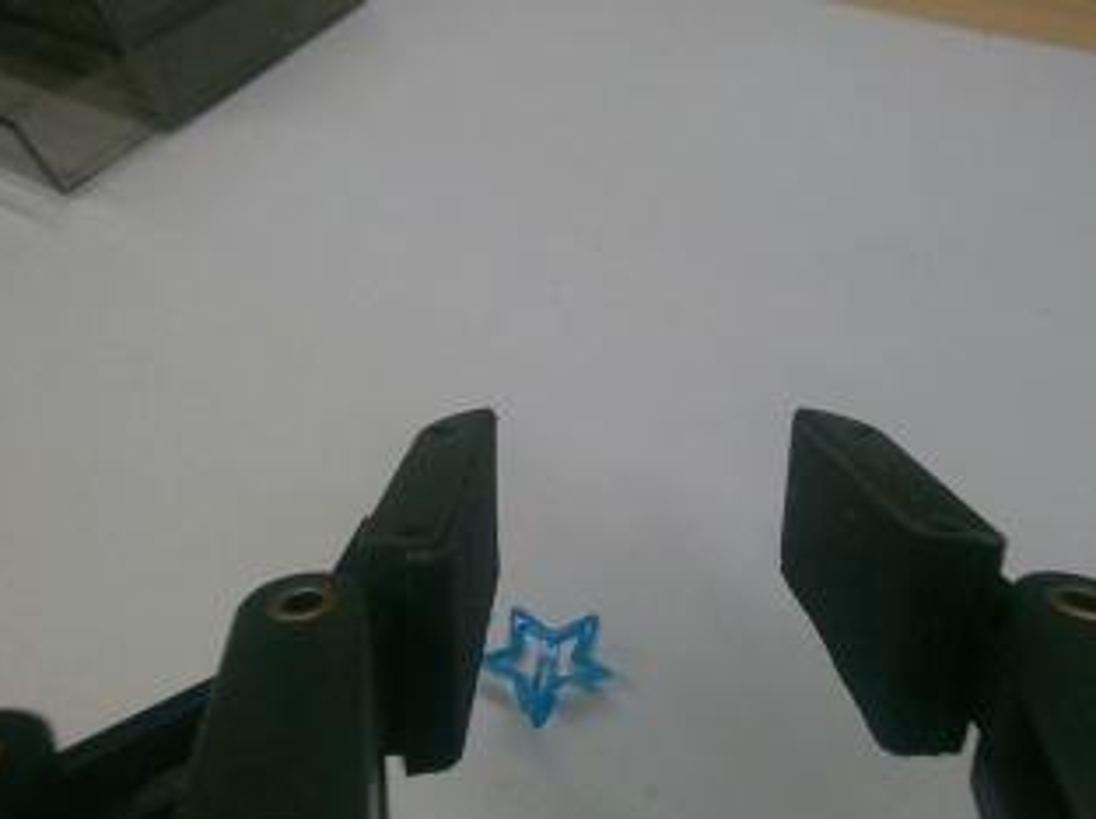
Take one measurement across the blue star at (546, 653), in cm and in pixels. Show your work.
True size ~ 2.4 cm
Endpoints: (511, 679), (596, 617)
Apparent size = sqrt((596 - 511)**2 + (679 - 617)**2) = 105 px
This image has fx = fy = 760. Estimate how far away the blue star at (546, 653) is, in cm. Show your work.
Depth = focal length * true size / apparent size = 760 * 2.4 / 105 = 17.4 cm
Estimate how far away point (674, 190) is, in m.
0.277
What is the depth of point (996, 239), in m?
0.249
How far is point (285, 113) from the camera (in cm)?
33.3
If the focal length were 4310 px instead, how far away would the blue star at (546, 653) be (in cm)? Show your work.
Depth = focal length * true size / apparent size = 4310 * 2.4 / 105 = 98.5 cm
